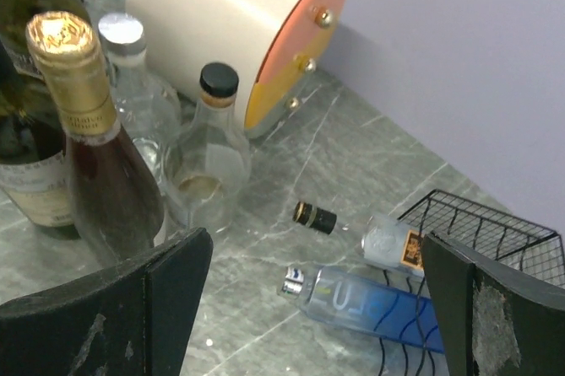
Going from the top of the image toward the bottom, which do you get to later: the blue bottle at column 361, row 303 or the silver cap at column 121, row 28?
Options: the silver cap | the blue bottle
the blue bottle

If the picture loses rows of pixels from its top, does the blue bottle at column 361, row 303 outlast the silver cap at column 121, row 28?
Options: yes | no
yes

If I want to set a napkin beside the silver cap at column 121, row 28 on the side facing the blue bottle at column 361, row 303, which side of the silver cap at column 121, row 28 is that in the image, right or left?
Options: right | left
right

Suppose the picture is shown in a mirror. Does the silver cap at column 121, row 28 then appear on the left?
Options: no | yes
no

